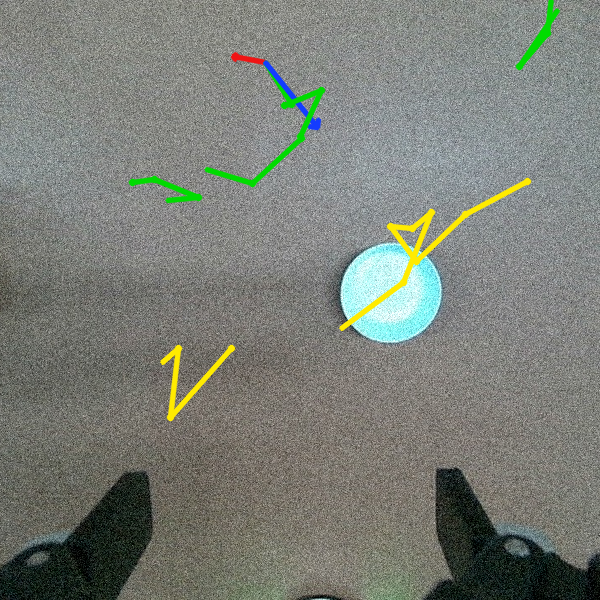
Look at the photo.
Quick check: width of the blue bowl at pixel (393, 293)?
It measures about 12.1 centimeters.

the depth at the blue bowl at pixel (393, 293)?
Maybe 60.7 centimeters.

